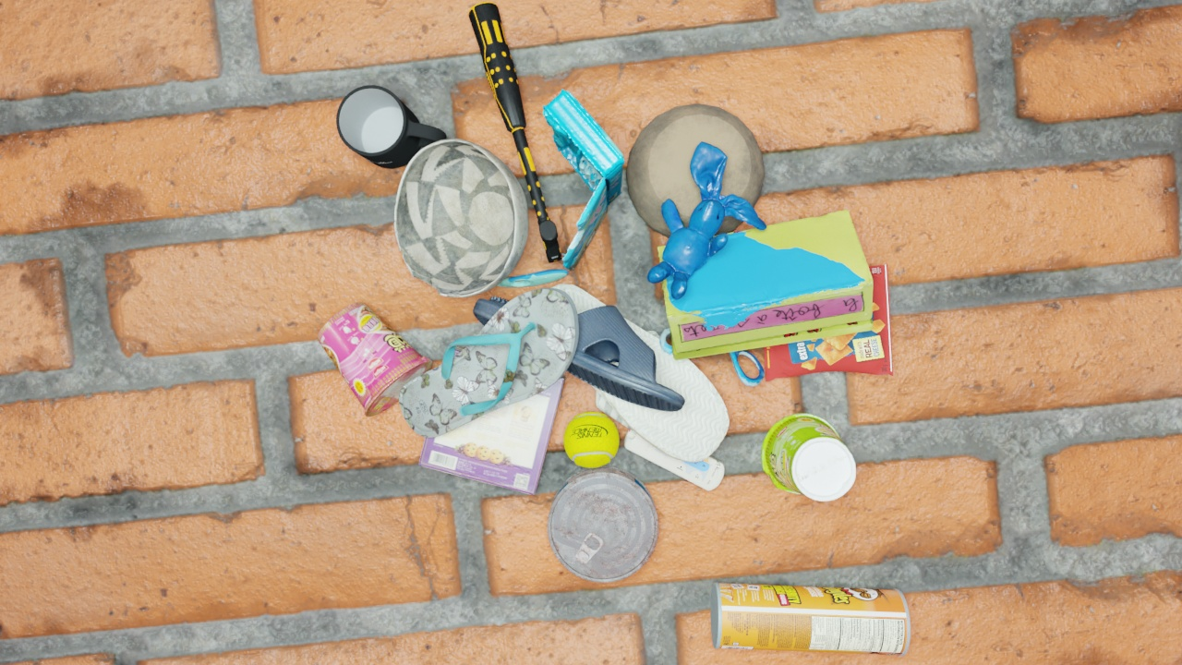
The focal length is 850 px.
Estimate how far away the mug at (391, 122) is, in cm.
97.9
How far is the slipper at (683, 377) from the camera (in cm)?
99.9
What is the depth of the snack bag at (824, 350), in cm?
99.5
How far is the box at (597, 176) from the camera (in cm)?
90.5
